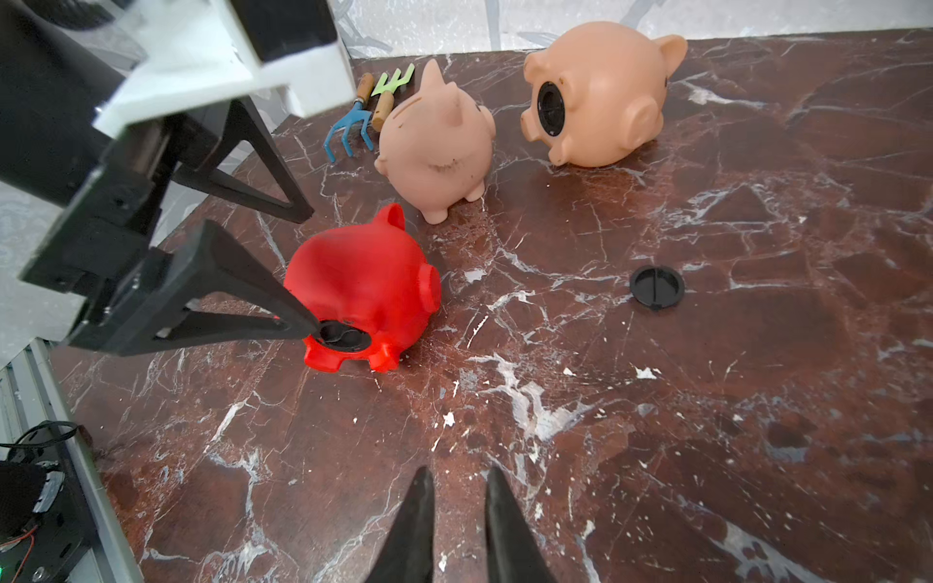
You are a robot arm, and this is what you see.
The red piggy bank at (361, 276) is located 161 mm from the end effector's fingertips.
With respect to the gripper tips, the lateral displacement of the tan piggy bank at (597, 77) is 109 mm right.
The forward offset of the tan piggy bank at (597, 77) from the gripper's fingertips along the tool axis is 240 mm.
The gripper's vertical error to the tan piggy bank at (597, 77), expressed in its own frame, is 115 mm up.
